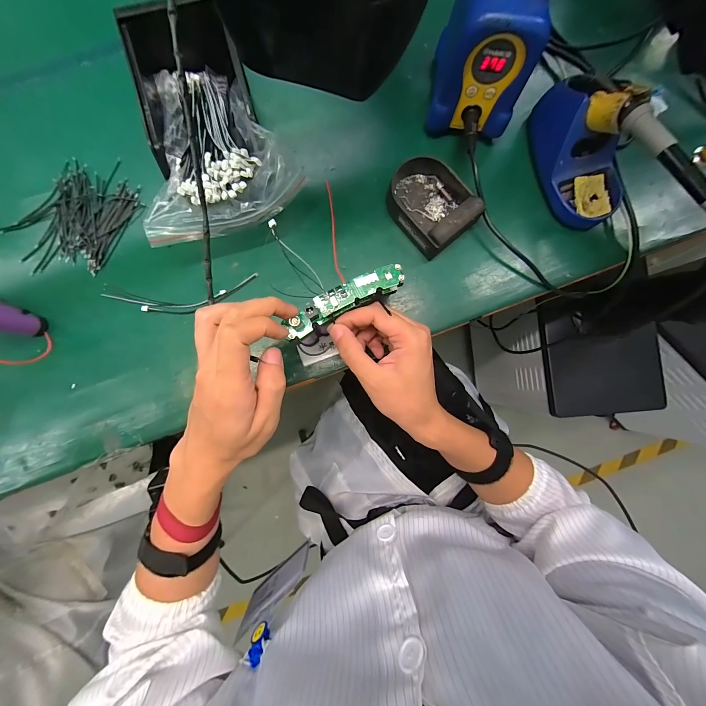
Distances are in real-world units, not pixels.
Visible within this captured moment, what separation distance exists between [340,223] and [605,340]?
0.691 metres

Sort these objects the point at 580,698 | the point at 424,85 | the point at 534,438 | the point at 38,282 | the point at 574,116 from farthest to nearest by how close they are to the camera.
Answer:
the point at 534,438 > the point at 424,85 > the point at 38,282 > the point at 574,116 > the point at 580,698

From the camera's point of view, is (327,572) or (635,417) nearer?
(327,572)

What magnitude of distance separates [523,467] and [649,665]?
17.2 centimetres

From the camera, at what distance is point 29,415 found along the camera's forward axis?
33.4 cm

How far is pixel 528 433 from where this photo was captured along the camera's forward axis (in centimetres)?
110.0

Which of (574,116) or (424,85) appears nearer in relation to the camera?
(574,116)

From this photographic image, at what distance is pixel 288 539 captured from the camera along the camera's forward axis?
1054 mm

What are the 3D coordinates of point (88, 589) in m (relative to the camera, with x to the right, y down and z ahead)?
(-0.451, 0.403, 0.509)

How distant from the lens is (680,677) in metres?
0.156

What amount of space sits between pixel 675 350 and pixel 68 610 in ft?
4.246

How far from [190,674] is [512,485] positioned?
1.105ft

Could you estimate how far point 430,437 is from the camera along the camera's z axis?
0.901ft

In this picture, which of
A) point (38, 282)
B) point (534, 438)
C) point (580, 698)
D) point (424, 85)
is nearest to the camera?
point (580, 698)

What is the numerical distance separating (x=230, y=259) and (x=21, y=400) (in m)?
0.281

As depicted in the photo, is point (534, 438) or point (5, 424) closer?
point (5, 424)

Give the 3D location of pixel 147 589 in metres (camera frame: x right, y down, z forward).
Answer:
(-0.193, 0.222, 0.280)

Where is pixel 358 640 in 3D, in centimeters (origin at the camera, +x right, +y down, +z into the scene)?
(0.4, 22.1, 23.0)

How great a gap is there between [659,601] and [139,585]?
16.91 inches

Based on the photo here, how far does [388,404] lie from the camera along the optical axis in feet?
0.872

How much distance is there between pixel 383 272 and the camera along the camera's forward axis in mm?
261

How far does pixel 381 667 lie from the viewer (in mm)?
203

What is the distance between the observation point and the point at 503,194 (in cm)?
40.3
